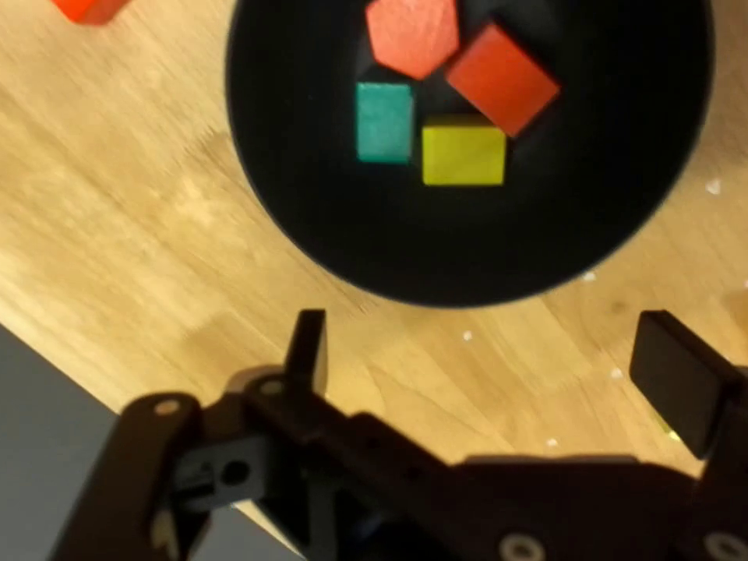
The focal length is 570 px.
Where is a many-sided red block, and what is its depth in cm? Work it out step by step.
Location: (414, 34)
Opposite edges: (369, 39), (458, 39)
Size in the image = 458 − 369 = 89 px
Real size ≈ 3.5 cm
Depth = focal length × real size / size in the image = 570 × 3.5 / 89 = 22.4 cm
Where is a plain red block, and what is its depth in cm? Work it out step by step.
Location: (503, 79)
Opposite edges: (467, 49), (537, 114)
Size in the image = √((537 − 467)² + (114 − 49)²) = 96 px
Real size ≈ 3.8 cm
Depth = focal length × real size / size in the image = 570 × 3.8 / 96 = 22.6 cm
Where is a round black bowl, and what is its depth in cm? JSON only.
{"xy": [458, 242], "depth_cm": 27.7}
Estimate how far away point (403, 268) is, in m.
0.263
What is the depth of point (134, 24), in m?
0.267
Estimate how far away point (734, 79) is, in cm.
24.8
